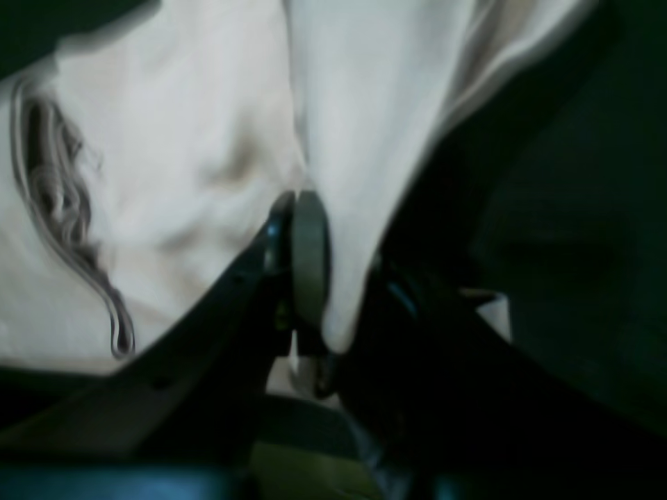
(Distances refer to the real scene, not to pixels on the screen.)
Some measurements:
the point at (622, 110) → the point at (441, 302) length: 11.1 cm
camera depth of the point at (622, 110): 12.9 cm
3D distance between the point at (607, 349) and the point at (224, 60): 20.6 cm
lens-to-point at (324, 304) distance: 9.7 cm
